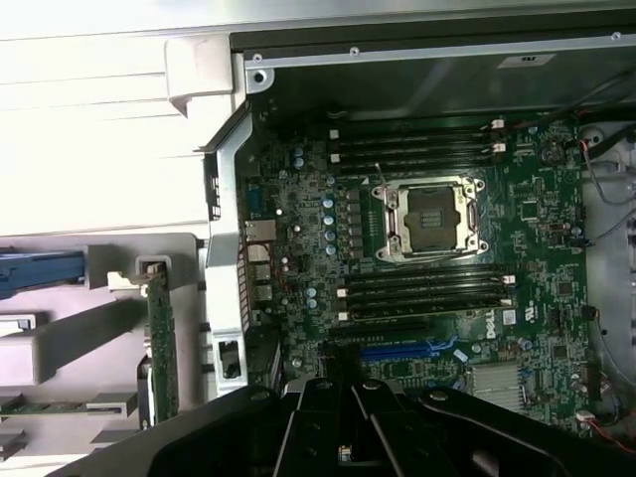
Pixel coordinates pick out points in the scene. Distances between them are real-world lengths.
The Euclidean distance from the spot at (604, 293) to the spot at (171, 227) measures 16.4 inches.
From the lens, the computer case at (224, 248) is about 8.3 inches away.
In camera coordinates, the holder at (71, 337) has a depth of 10.4 inches.
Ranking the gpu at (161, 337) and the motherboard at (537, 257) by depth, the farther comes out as the motherboard.
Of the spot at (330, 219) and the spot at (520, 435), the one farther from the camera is the spot at (330, 219).
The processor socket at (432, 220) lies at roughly 13.7 inches from the camera.
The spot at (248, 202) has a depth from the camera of 13.4 inches.
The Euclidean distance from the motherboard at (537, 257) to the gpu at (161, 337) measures 13.1 inches.
